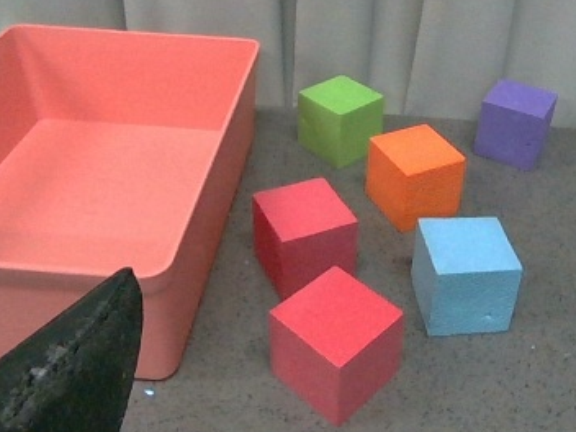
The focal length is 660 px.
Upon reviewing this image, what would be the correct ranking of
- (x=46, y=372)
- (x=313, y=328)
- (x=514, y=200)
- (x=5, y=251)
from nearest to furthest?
(x=46, y=372) → (x=313, y=328) → (x=5, y=251) → (x=514, y=200)

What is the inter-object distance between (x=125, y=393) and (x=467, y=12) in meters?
0.606

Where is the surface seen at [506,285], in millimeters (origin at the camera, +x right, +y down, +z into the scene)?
(148, 47, 435)

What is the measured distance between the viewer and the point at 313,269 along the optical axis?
47.6cm

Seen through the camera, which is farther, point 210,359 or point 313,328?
point 210,359

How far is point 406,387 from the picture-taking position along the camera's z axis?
424mm

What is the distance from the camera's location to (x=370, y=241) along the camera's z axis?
0.542m

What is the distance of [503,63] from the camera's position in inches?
26.08

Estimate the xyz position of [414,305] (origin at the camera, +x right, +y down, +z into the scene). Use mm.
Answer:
(95, 66, 485)

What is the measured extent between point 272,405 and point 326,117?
0.954 feet

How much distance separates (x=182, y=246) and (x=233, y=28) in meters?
0.358

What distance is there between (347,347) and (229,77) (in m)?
0.353

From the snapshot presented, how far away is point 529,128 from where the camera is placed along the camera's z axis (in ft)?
1.977

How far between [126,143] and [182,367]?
0.965 ft

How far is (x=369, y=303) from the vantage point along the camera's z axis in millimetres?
403

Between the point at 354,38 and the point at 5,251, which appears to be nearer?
the point at 5,251

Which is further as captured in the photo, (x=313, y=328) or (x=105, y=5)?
(x=105, y=5)

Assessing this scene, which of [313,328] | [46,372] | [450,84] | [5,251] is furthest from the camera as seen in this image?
[450,84]

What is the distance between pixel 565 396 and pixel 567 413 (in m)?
0.012

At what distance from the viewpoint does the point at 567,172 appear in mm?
628

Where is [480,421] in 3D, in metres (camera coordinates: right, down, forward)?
(0.119, 0.127, 0.403)

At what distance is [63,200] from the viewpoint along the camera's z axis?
58.7 cm

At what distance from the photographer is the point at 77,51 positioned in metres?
0.646
